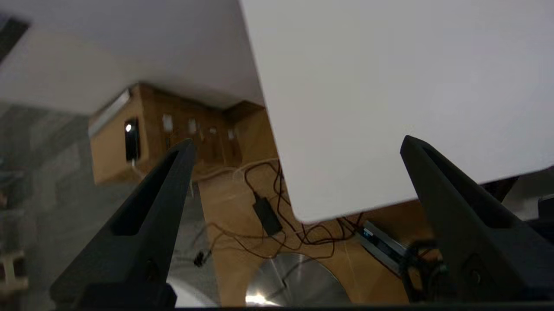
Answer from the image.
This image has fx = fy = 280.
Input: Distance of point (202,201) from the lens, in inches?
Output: Depth: 68.2 inches.
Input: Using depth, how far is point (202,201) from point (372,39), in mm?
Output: ~1473 millimeters
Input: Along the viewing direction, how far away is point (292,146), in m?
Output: Point (292,146) sits about 0.572 meters away.
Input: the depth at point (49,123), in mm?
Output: 3050 millimeters, roughly.
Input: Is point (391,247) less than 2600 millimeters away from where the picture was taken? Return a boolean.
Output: True
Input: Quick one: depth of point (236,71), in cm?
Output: Somewhere near 108.3 centimeters.
